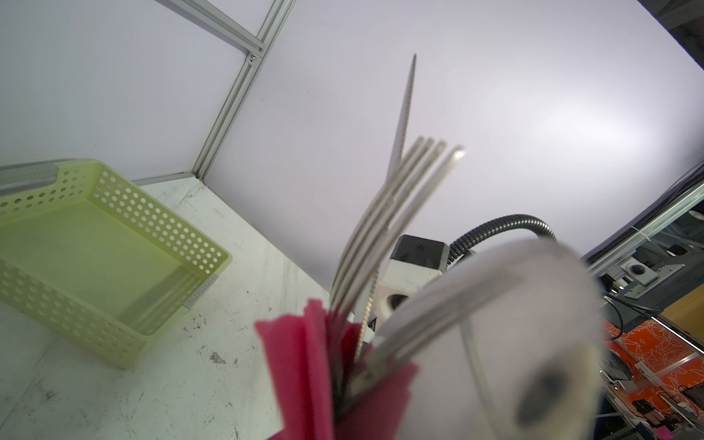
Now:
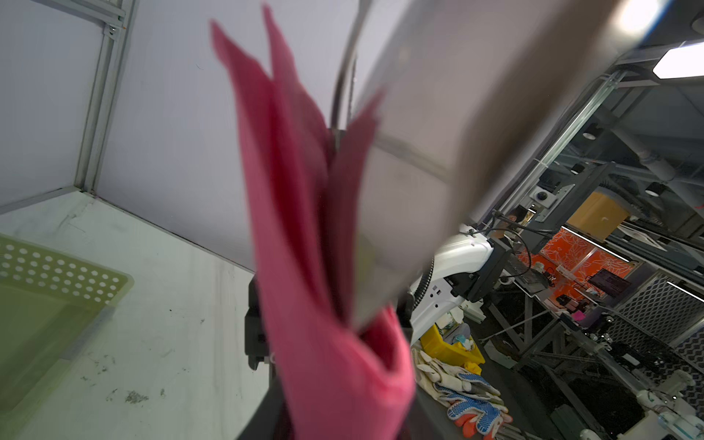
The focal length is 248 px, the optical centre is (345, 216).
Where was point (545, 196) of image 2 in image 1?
[641, 270]
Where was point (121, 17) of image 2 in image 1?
[261, 49]
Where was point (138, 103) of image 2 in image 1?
[255, 115]
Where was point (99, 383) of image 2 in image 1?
[194, 337]
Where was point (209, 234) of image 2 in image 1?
[282, 234]
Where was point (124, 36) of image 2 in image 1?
[259, 63]
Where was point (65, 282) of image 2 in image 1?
[184, 247]
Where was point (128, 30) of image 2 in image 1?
[263, 58]
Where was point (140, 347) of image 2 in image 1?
[224, 317]
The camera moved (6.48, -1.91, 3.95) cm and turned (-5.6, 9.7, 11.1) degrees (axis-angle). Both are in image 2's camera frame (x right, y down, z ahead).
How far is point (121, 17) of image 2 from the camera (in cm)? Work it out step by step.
Match in image 1: (261, 49)
Lens distortion: small, but non-square pixels can throw off triangulation
Estimated depth ≈ 51.1 cm
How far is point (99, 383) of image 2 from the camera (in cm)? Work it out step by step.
Match in image 1: (194, 337)
Lens distortion: small, but non-square pixels can throw off triangulation
Estimated depth ≈ 35.6 cm
